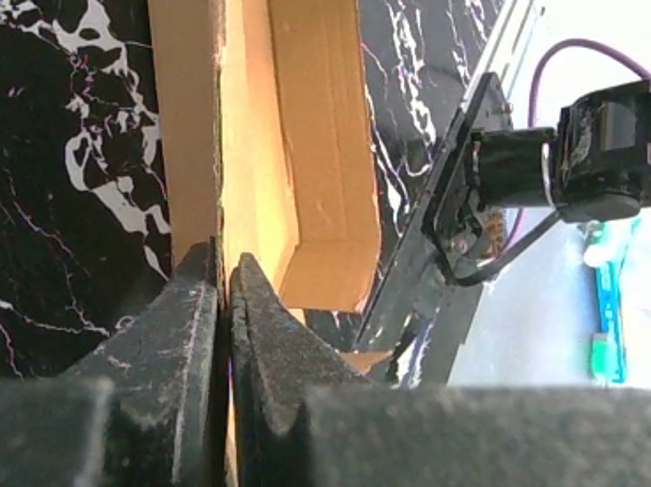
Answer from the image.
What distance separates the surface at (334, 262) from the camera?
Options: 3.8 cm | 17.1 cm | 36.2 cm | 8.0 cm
36.2 cm
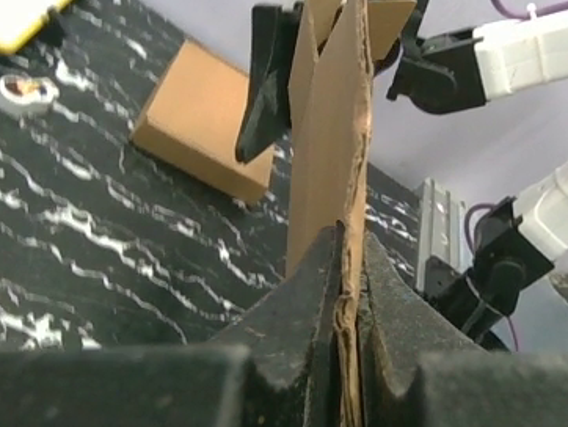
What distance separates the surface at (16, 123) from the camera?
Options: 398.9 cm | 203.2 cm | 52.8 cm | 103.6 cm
52.8 cm
